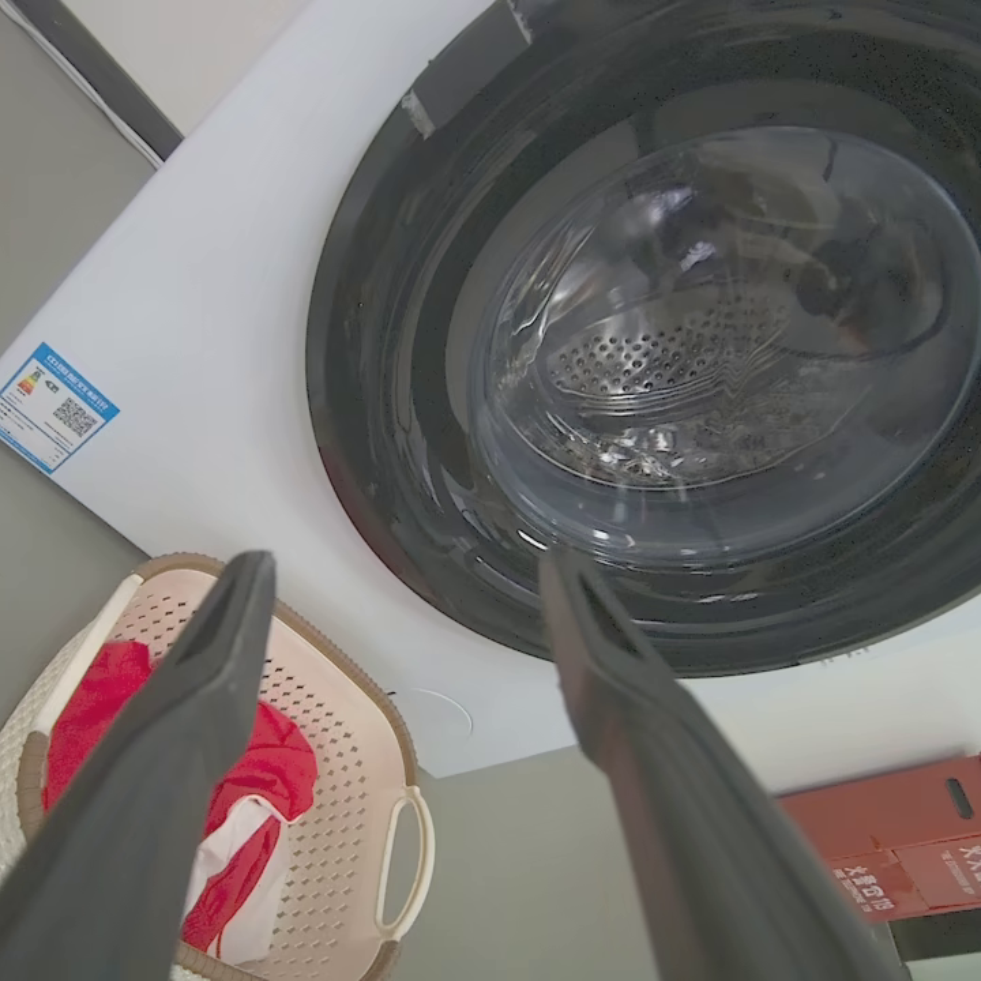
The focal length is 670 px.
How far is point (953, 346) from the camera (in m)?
0.379
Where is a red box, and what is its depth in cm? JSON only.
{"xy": [912, 838], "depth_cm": 122.6}
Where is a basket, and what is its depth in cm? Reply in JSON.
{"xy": [350, 763], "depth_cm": 58.1}
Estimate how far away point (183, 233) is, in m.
0.406
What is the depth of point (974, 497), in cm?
41.3
